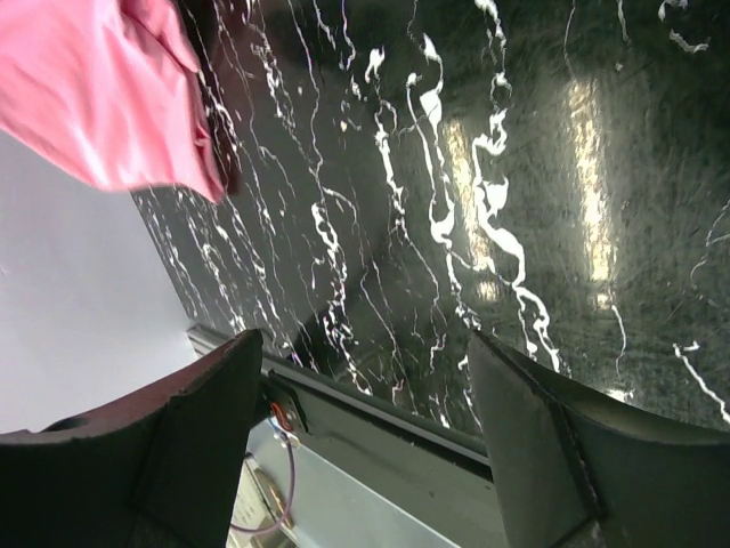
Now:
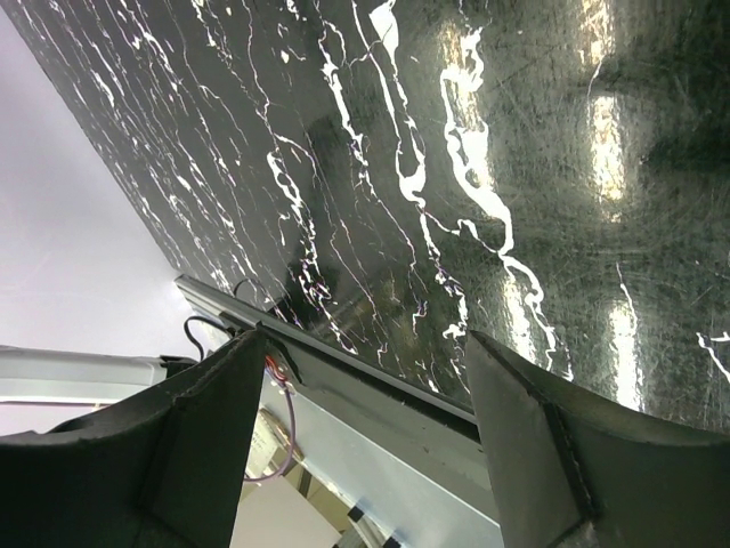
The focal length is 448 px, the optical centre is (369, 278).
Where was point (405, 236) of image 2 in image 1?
[431, 274]
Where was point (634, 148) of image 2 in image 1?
[618, 196]
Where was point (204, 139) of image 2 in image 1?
[253, 193]
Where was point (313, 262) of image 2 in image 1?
[340, 302]
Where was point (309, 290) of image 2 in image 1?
[332, 331]
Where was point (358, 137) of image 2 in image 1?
[399, 190]
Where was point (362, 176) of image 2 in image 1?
[398, 222]
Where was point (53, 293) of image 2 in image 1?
[71, 333]
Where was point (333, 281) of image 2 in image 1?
[357, 321]
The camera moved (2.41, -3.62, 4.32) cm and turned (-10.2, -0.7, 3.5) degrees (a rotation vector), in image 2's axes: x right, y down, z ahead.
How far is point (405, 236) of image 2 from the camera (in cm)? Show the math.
Match in image 1: (431, 274)
Lens distortion: small
Without the rotation = (431, 274) rotated by (10.2, 0.7, -3.5) degrees = (435, 189)
Parallax in y = 189 − 236 = -47 px
Pixels from centre = 189 − 278 = -89 px
Depth = (focal length × move down − pixels from centre × move ahead) ÷ parallax = (448 × (-3.62) − (-89) × 4.32) ÷ (-47) = (-1621.76 − (-384.48)) ÷ (-47) = -1237.28 ÷ (-47) = 26.3 cm
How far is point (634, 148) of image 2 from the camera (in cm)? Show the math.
Match in image 1: (618, 196)
Lens distortion: small
Without the rotation = (618, 196) rotated by (10.2, 0.7, -3.5) degrees = (631, 92)
Parallax in y = 92 − 148 = -56 px
Pixels from centre = 92 − 278 = -186 px
Depth = (focal length × move down − pixels from centre × move ahead) ÷ parallax = (448 × (-3.62) − (-186) × 4.32) ÷ (-56) = (-1621.76 − (-803.52)) ÷ (-56) = -818.24 ÷ (-56) = 14.6 cm
